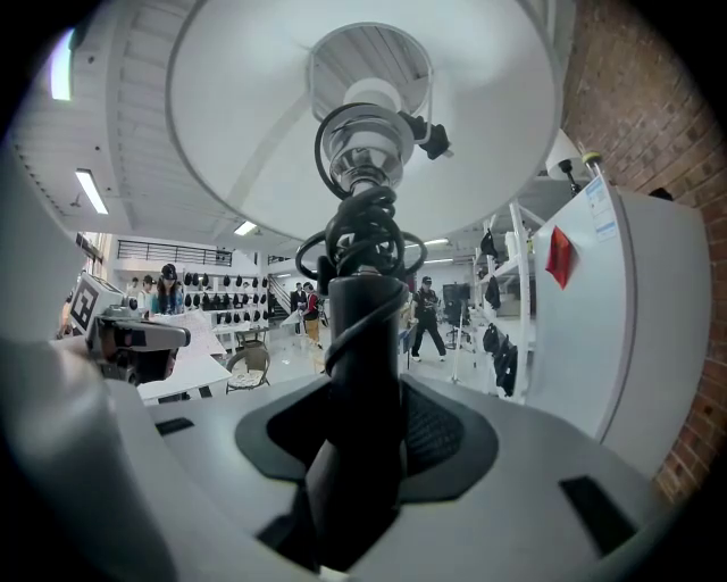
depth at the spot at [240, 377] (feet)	5
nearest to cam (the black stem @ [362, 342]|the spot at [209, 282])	black stem @ [362, 342]
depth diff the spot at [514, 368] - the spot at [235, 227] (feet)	-7
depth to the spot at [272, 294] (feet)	15
